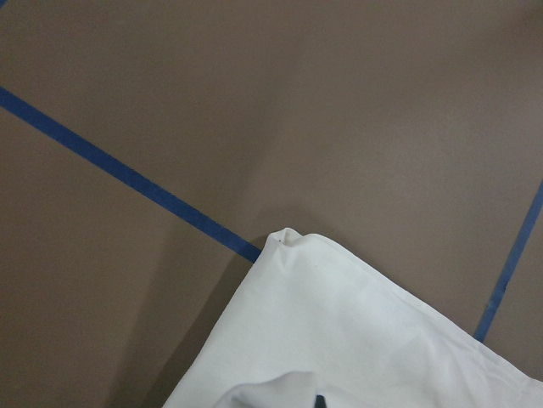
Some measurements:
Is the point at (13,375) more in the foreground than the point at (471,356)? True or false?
True
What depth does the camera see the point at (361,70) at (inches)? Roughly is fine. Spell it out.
Eleven inches
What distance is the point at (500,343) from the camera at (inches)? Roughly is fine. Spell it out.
Twelve inches
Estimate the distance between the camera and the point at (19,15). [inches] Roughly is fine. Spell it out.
Nine inches
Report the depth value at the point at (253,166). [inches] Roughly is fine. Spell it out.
Ten inches
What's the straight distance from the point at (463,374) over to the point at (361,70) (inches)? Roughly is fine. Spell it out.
Nine inches
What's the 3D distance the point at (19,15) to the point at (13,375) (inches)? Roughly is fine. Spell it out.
Eight inches
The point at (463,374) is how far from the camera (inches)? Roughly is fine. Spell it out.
Eleven inches
